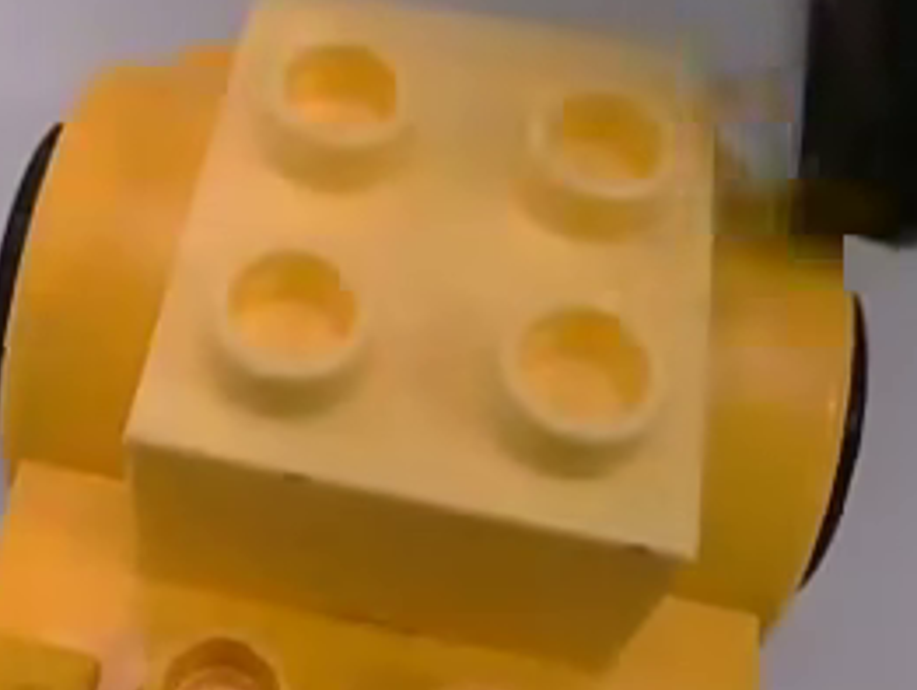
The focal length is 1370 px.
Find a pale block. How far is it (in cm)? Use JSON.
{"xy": [421, 292], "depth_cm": 7.6}
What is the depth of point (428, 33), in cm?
8.5
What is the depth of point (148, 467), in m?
0.074
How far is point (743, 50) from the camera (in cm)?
14.2
